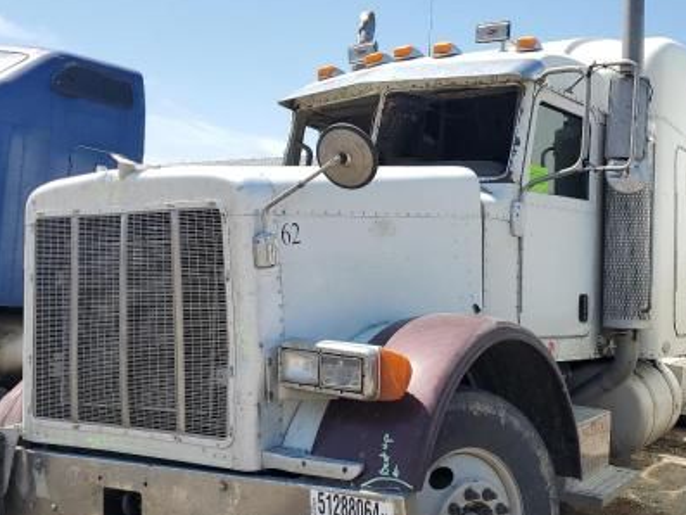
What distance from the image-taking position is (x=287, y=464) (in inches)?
124

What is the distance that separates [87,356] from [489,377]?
5.73 ft

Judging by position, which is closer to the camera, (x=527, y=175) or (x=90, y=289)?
(x=90, y=289)

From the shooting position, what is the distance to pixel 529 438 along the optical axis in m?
3.62

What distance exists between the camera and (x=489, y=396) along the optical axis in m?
3.55

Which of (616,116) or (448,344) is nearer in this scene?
(448,344)

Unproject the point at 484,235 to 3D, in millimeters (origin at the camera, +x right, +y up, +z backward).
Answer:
(713, 109, -4384)

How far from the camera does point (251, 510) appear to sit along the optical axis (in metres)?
3.12

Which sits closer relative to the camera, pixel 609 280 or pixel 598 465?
pixel 598 465

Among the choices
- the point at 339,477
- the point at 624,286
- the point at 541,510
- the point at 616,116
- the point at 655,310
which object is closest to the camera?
the point at 339,477

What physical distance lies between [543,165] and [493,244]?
0.77 m

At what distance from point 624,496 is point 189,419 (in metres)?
3.63

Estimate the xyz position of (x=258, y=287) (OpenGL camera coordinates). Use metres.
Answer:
(-0.31, -0.11, -3.25)

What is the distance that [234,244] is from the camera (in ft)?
10.6

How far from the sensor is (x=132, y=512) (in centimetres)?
342

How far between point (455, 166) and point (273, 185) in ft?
4.81

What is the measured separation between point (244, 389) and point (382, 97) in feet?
8.03

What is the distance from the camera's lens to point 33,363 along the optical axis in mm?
3867

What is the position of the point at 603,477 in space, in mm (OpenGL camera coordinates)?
(1336, -1128, -4428)

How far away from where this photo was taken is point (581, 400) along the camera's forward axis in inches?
231

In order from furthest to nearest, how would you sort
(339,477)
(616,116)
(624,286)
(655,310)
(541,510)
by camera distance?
(655,310)
(624,286)
(616,116)
(541,510)
(339,477)

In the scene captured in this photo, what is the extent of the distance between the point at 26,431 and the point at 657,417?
4441 mm

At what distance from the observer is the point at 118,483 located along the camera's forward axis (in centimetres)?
341
